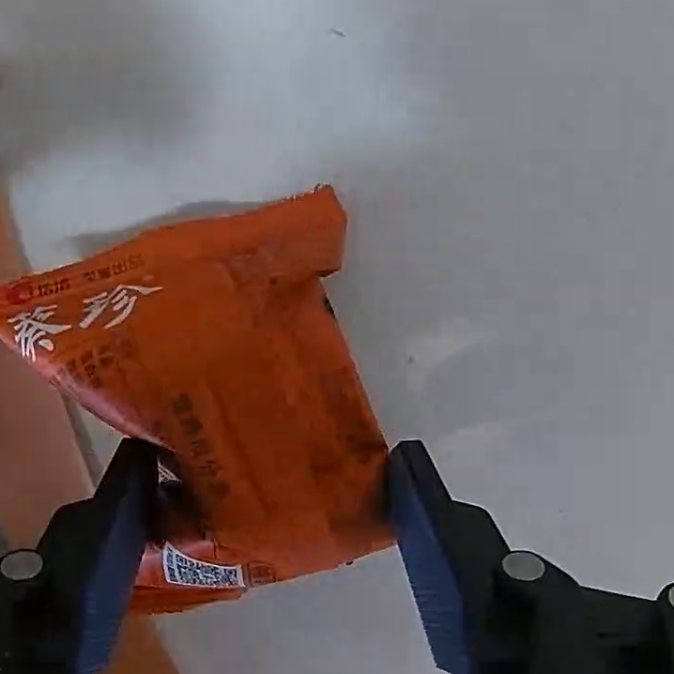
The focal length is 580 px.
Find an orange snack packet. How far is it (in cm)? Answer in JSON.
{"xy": [218, 381], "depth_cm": 10.3}
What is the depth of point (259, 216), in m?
0.12
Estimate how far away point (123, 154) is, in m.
0.13
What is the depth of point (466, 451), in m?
0.14
